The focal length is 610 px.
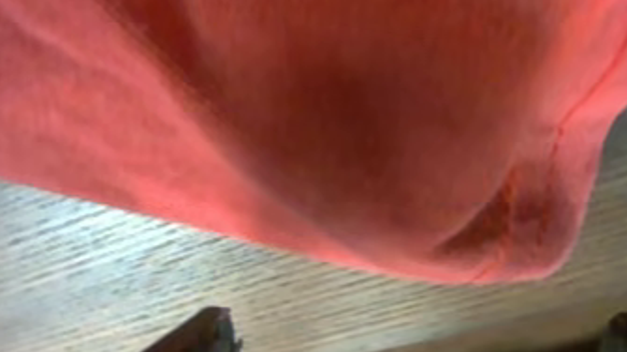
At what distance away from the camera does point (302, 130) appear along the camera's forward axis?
0.320 feet

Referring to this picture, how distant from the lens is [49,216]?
0.13m

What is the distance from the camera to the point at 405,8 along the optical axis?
3.15 inches

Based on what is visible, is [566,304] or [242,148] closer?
[242,148]

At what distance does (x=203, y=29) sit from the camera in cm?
8.9

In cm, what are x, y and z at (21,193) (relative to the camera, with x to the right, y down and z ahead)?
(-5.5, 0.3, 12.8)

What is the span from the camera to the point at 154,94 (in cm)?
9.9

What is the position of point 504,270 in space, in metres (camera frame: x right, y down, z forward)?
(0.035, 0.017, 0.110)

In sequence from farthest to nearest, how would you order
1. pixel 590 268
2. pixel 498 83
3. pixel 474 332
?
pixel 474 332, pixel 590 268, pixel 498 83

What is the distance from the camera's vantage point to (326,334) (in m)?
0.15

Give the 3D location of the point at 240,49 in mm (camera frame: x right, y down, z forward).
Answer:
(-10, -18, 90)

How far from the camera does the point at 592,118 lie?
0.09 m

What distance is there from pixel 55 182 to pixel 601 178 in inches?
3.92

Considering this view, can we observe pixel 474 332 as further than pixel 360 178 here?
Yes

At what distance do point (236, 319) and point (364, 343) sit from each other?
3.0 centimetres

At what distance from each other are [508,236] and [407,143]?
27 millimetres

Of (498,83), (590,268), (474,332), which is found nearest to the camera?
(498,83)

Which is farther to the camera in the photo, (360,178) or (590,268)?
(590,268)

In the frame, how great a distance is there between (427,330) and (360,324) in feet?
0.05

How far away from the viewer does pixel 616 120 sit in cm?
9.5

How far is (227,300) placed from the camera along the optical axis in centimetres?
14.4

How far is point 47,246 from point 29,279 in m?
0.01
